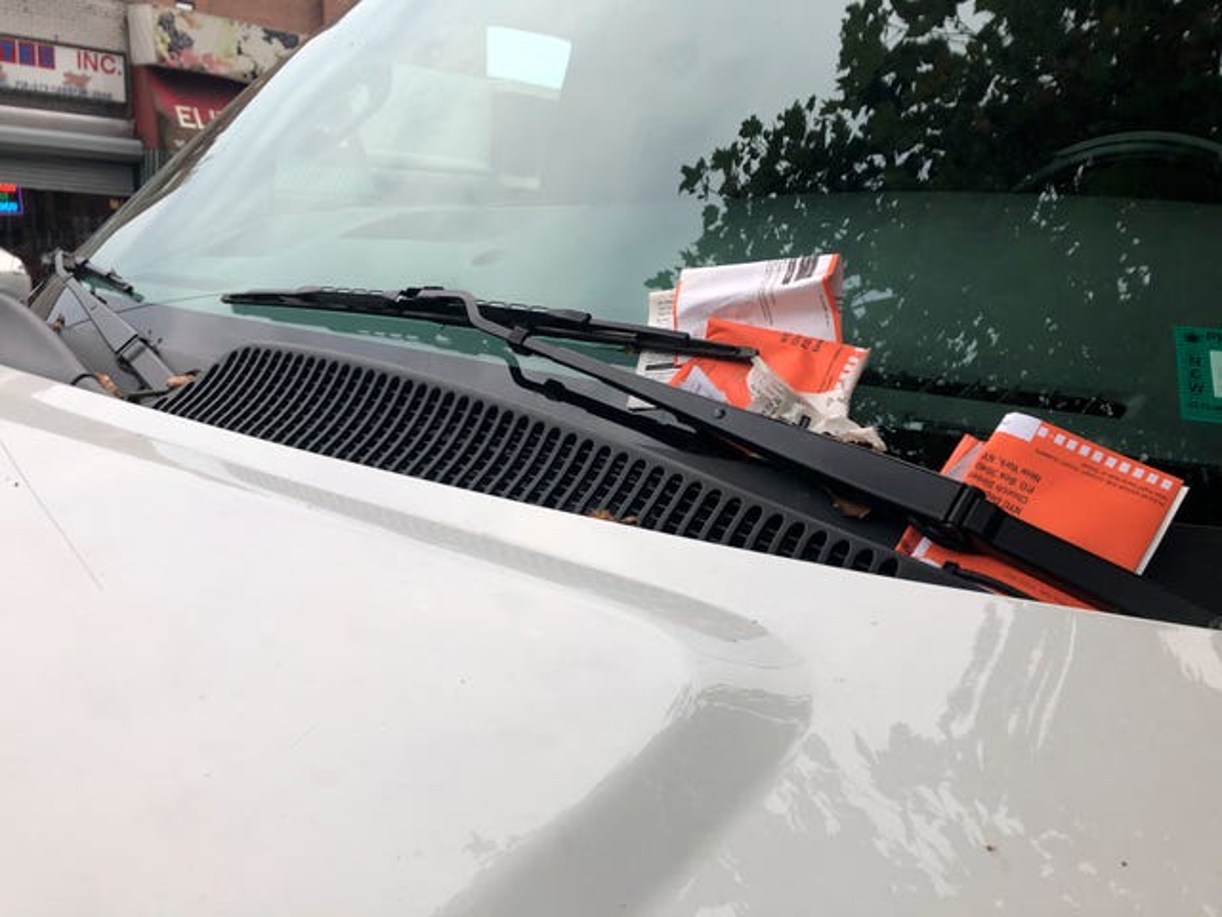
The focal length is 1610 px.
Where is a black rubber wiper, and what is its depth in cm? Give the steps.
Location: (829, 463)
Opposite edges: (233, 295), (1211, 616)
Size in the image = sqrt((1211 - 233)**2 + (616 - 295)**2) = 1029 px
Real size ~ 81.2 cm
Depth = focal length * real size / size in the image = 1610 * 81.2 / 1029 = 127.0 cm
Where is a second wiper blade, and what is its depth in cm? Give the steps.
Location: (497, 314)
Opposite edges: (226, 295), (753, 352)
Size in the image = sqrt((753 - 226)**2 + (352 - 295)**2) = 530 px
Real size ~ 49.6 cm
Depth = focal length * real size / size in the image = 1610 * 49.6 / 530 = 150.7 cm
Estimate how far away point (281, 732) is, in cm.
103.6
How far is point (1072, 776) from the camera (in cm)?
101.5
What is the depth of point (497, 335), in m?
1.49
